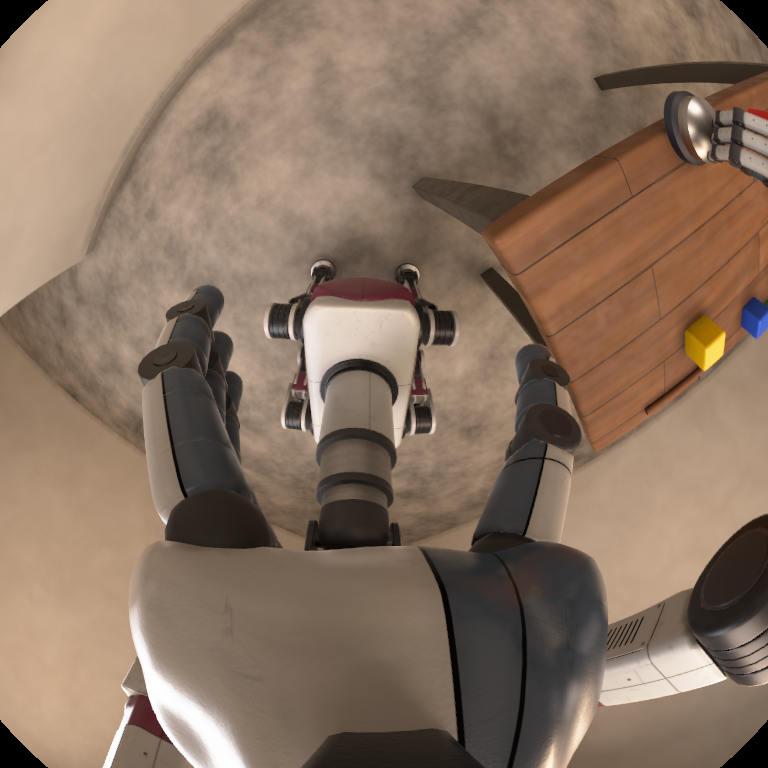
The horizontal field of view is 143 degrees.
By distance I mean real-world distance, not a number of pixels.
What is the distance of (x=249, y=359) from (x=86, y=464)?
159.4 centimetres

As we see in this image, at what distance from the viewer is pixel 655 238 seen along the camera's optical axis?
0.810 feet

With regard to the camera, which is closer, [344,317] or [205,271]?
[344,317]

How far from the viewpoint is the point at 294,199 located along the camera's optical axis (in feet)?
3.050

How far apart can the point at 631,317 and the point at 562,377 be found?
0.350m

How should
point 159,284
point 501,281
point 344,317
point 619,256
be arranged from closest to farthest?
point 619,256, point 344,317, point 501,281, point 159,284

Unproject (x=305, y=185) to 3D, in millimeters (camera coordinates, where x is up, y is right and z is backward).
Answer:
(696, -275, -900)

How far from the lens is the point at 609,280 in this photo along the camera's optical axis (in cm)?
29.0

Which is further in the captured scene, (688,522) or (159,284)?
(688,522)

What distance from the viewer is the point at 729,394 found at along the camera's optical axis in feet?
4.291

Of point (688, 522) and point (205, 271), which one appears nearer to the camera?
point (205, 271)

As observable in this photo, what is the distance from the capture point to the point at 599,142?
0.733 m

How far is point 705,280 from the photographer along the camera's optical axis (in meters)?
0.270

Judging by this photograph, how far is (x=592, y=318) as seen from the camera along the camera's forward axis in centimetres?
32.4

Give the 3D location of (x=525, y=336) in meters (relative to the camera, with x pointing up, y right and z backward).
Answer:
(0.222, 0.662, -1.325)

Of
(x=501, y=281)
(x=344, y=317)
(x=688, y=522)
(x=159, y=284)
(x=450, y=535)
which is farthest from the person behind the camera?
(x=450, y=535)

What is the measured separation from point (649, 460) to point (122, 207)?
350.7 cm

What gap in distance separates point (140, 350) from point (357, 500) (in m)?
1.543

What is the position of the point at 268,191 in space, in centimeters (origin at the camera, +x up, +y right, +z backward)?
(69.0, -41.4, -90.0)

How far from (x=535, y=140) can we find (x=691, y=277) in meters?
0.894

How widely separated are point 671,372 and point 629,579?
77.53 inches

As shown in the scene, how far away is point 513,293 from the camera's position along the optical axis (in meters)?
0.919

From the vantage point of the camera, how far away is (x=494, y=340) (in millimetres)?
1337
